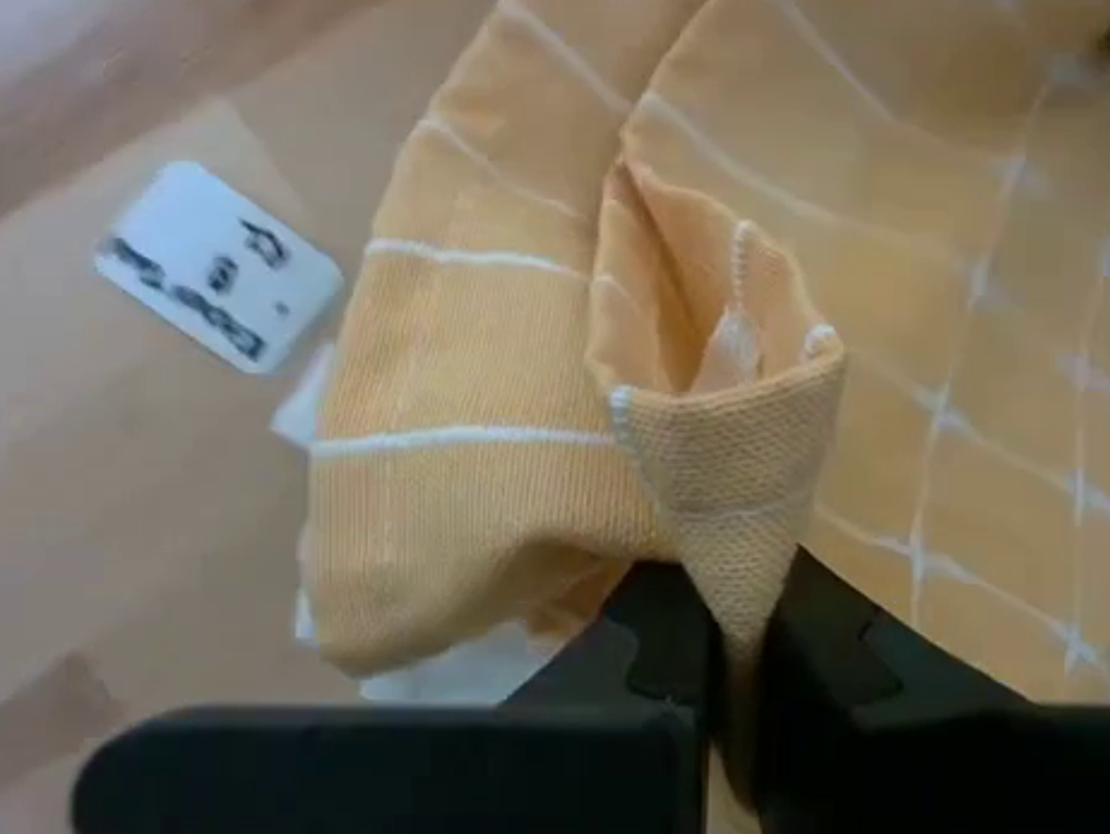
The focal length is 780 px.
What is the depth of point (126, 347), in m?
0.186
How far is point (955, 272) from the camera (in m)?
0.206
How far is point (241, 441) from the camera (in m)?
0.189
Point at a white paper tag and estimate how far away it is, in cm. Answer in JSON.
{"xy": [200, 255], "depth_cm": 19.1}
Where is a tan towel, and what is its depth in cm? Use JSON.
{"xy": [955, 258], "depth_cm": 20.6}
